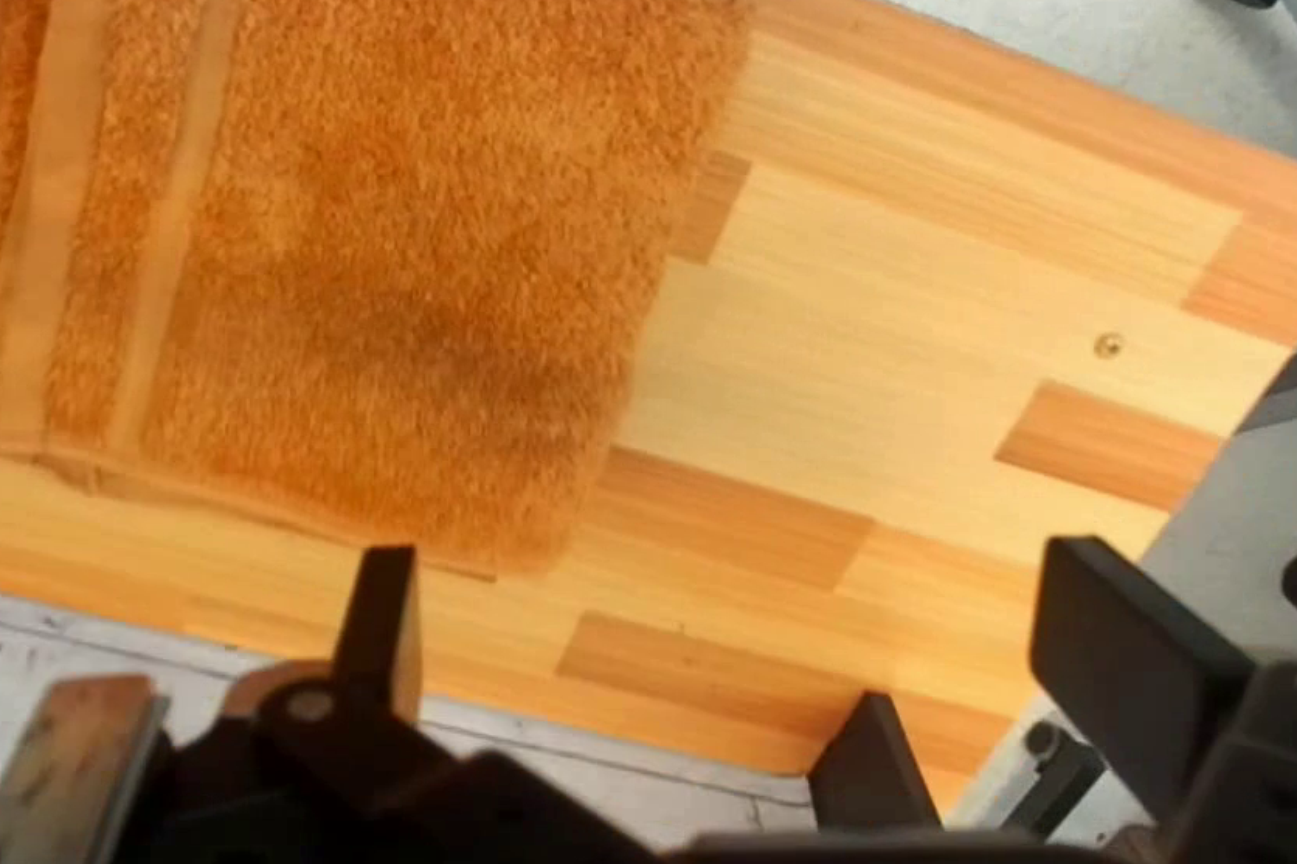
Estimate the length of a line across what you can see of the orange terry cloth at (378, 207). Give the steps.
True span ≈ 15.5 cm
Opposite edges: (72, 124), (656, 283)
Span in pixels = √((656 − 72)² + (283 − 124)²) = 605 px
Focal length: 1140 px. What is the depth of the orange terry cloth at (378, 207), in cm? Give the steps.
Distance from the camera = focal length × true span / span in pixels = 1140 × 15.5 / 605 = 29.2 cm
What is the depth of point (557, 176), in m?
0.29
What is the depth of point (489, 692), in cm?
37.7
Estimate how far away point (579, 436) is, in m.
0.33
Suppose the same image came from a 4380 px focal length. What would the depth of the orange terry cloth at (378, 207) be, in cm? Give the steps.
Distance from the camera = focal length × true span / span in pixels = 4380 × 15.5 / 605 = 112.2 cm
